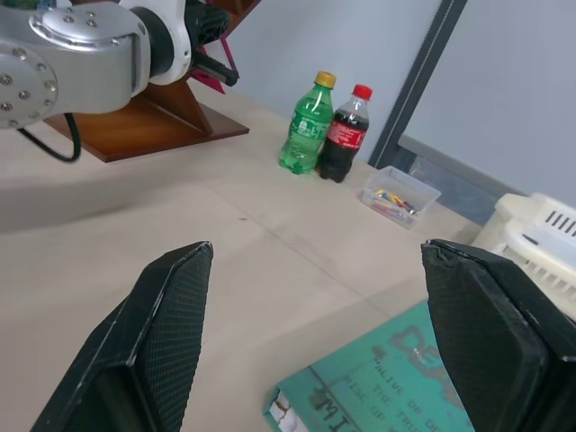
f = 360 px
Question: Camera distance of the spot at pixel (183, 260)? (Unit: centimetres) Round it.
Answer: Somewhere near 8 centimetres.

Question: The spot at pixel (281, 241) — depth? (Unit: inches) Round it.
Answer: The camera is 15 inches from the spot at pixel (281, 241).

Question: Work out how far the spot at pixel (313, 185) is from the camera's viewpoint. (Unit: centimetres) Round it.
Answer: It's about 54 centimetres away.

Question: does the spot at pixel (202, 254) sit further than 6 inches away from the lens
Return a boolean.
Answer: False

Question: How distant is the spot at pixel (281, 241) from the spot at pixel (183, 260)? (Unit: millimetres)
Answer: I'd say 308 millimetres.

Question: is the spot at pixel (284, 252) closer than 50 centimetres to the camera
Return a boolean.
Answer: True

